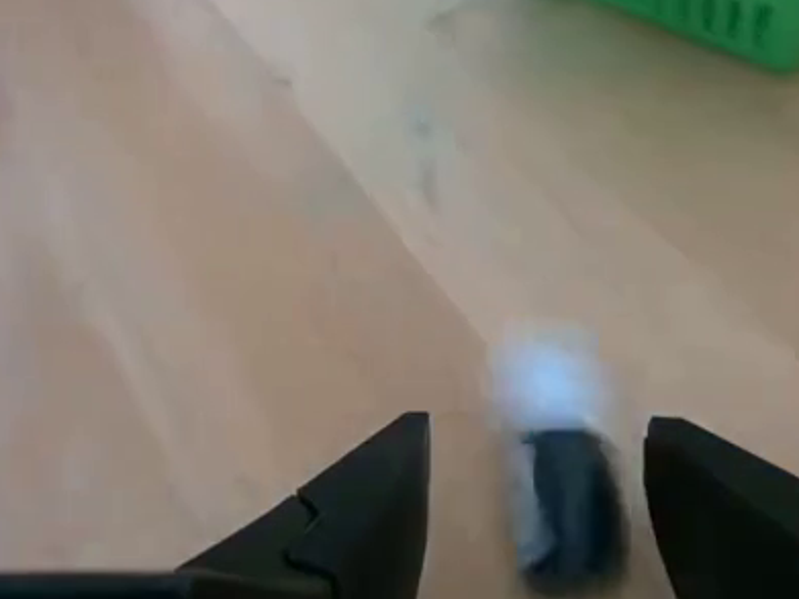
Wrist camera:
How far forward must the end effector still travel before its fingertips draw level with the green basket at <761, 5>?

About 2.9in.

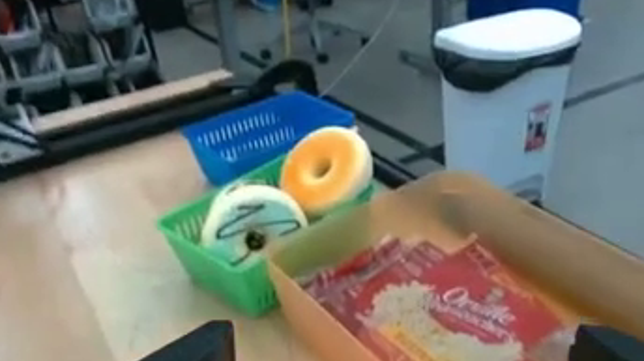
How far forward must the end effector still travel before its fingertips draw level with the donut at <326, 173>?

About 15.8in.

